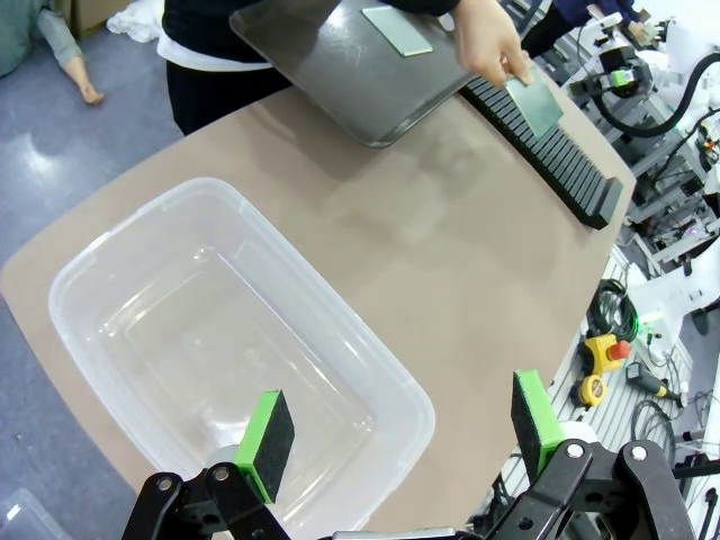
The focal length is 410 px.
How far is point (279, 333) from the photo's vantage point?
43.9 centimetres

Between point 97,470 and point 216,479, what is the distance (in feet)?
4.418

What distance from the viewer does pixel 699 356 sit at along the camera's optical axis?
7.545ft

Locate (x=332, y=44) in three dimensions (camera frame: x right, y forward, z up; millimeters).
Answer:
(-41, 541, 345)

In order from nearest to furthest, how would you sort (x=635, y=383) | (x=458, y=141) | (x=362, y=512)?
(x=362, y=512) → (x=458, y=141) → (x=635, y=383)

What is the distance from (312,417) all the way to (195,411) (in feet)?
0.407

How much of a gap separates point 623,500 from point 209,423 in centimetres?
38.1

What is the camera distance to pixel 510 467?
613 millimetres

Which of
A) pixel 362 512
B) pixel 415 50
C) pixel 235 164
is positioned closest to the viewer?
pixel 362 512

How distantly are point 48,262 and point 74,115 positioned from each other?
152.8 centimetres

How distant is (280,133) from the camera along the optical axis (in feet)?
1.774

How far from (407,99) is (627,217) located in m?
2.620

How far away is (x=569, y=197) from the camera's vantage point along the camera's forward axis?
2.327 ft

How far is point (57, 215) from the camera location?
1233 millimetres

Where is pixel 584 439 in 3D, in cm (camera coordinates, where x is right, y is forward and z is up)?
(6.5, 10.0, -4.7)

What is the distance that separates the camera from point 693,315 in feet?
8.022

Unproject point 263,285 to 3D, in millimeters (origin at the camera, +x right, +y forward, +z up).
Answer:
(-103, 431, -10)

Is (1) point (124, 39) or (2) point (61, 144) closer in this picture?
(2) point (61, 144)

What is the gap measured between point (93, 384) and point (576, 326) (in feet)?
2.194

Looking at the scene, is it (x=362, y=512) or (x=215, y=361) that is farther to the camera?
(x=215, y=361)

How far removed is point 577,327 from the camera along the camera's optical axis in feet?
2.016

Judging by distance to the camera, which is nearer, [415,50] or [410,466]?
[410,466]

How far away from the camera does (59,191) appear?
4.141ft
